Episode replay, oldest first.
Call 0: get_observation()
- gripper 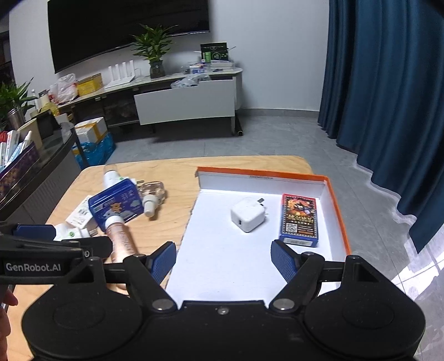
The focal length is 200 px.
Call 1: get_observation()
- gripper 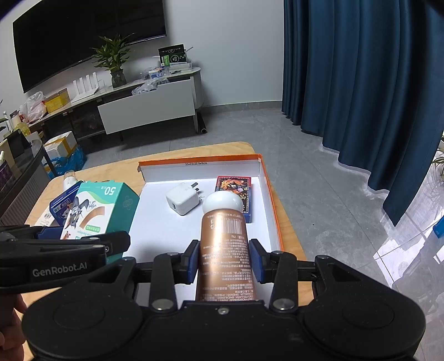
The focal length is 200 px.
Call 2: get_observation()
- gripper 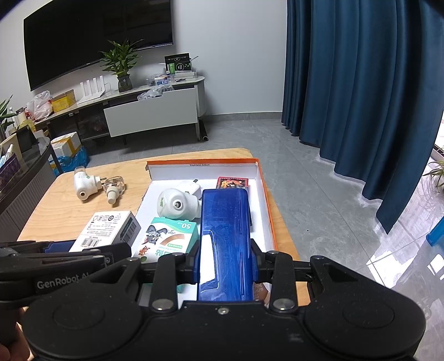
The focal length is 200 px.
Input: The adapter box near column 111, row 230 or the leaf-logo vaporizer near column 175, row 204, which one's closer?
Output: The adapter box
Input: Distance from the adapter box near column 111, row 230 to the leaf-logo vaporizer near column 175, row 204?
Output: 12.7 centimetres
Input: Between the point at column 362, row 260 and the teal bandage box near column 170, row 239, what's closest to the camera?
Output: The teal bandage box near column 170, row 239
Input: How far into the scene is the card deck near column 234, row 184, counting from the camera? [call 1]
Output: 34.1 centimetres
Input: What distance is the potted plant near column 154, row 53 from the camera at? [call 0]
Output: 108.6 centimetres
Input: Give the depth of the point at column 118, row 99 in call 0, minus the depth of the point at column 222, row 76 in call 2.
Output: -29.1 centimetres
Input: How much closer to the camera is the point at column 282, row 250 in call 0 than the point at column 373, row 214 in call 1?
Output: 64.1 centimetres
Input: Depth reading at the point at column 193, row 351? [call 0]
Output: 3.9 centimetres
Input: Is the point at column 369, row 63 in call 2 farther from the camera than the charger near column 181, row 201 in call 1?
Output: Yes
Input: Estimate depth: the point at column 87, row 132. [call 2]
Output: 129.9 centimetres
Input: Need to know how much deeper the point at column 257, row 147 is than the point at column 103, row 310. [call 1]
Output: 118.6 centimetres
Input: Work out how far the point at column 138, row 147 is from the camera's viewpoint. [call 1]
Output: 134.9 centimetres
